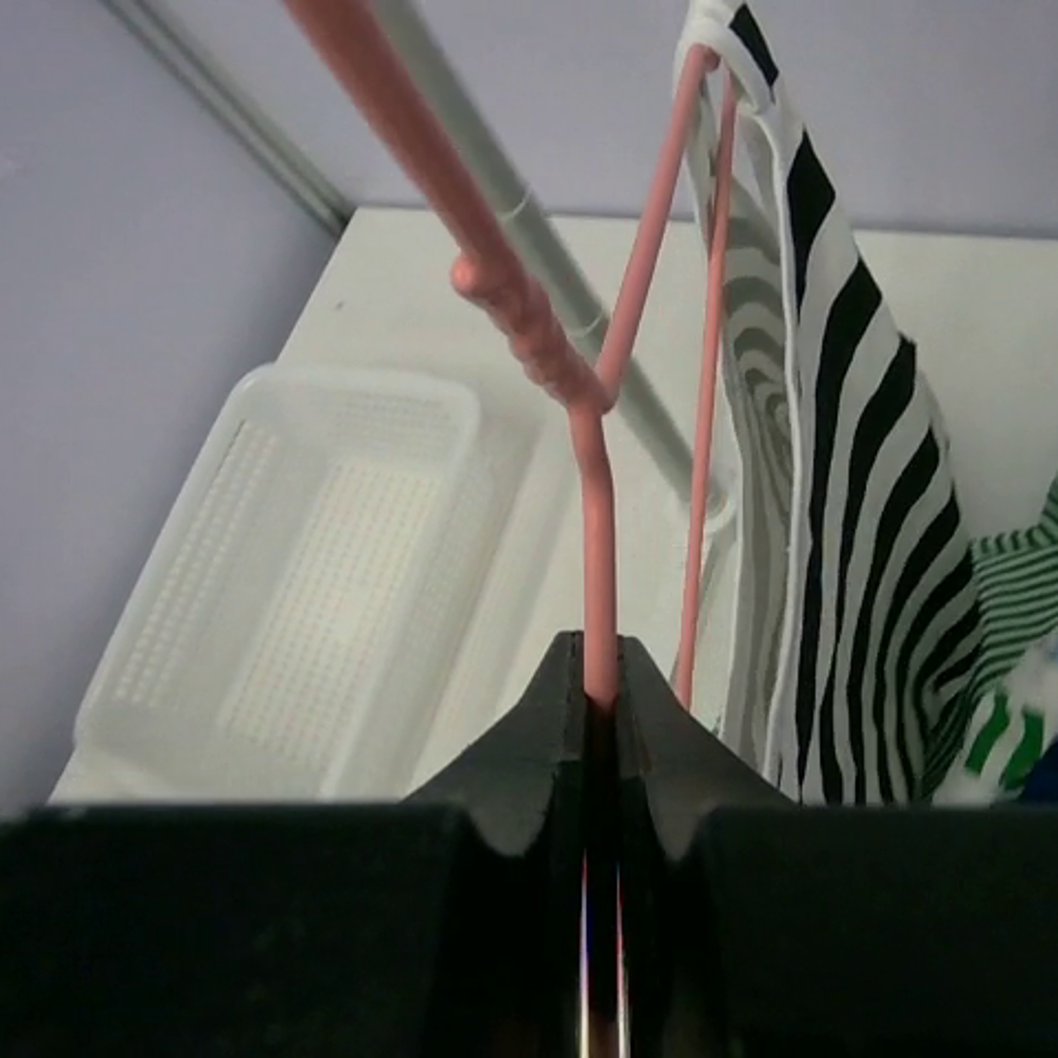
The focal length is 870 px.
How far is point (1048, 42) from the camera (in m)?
0.489
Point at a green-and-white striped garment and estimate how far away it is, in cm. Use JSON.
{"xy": [1039, 574], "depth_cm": 51.0}
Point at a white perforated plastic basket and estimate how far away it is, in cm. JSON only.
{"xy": [276, 662], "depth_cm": 73.9}
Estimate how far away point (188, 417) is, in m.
0.882
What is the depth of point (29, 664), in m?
0.796
